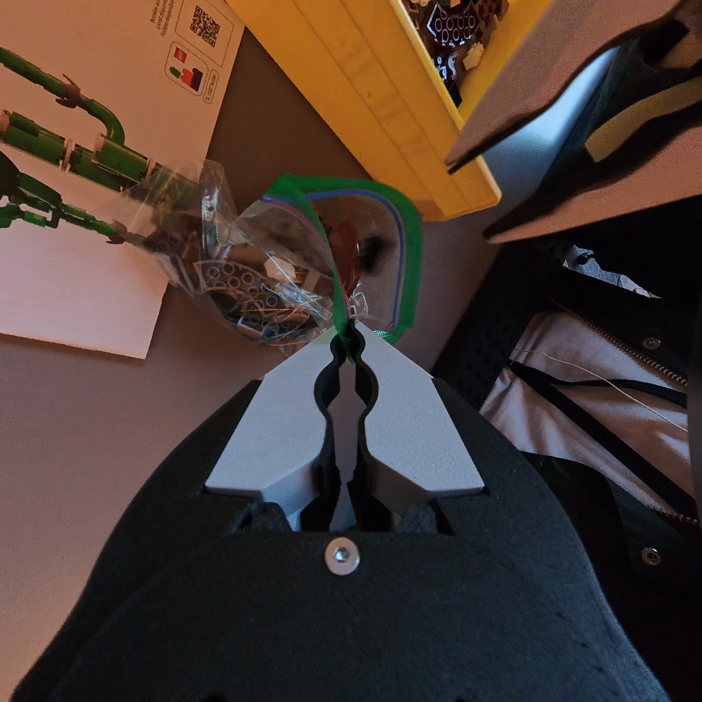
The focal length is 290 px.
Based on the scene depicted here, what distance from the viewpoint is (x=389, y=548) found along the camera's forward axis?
0.05 m

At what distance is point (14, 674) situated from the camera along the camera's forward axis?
0.19 metres

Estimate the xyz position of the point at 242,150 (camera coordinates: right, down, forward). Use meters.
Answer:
(-0.065, -0.120, 0.176)

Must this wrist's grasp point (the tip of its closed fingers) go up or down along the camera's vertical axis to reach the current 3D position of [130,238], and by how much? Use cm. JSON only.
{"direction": "up", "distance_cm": 4.6}

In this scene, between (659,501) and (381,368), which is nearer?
(381,368)

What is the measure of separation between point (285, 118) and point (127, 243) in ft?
0.39

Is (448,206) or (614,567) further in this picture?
(614,567)

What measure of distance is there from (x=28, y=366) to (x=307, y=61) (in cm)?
21.5

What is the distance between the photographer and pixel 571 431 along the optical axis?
0.30 meters

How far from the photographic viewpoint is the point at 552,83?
0.242 feet

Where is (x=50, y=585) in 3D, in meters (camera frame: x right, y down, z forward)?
(-0.190, 0.148, 0.186)

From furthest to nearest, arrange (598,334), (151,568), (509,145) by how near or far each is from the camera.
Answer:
(598,334), (509,145), (151,568)

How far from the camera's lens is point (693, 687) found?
20.1 centimetres

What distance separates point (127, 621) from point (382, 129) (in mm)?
208

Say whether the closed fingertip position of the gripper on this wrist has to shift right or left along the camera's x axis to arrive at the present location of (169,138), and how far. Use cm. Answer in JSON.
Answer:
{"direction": "left", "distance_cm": 9.6}

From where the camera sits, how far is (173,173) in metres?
0.16

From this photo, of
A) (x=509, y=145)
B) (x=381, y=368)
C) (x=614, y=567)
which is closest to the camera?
(x=381, y=368)

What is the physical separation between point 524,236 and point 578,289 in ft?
1.15

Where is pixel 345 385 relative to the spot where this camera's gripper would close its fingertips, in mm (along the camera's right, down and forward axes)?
(-5, 46, 115)

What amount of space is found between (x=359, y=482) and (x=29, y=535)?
0.24 metres

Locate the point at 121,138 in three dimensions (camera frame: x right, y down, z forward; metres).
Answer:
(-0.115, -0.107, 0.147)

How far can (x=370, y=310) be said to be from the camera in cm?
16.5

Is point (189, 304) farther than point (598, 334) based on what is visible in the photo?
No

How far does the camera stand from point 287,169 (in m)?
0.19

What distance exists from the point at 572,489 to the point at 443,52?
37.9cm

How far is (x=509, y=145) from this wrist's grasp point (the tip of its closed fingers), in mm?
281

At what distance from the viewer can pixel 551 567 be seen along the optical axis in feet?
0.17
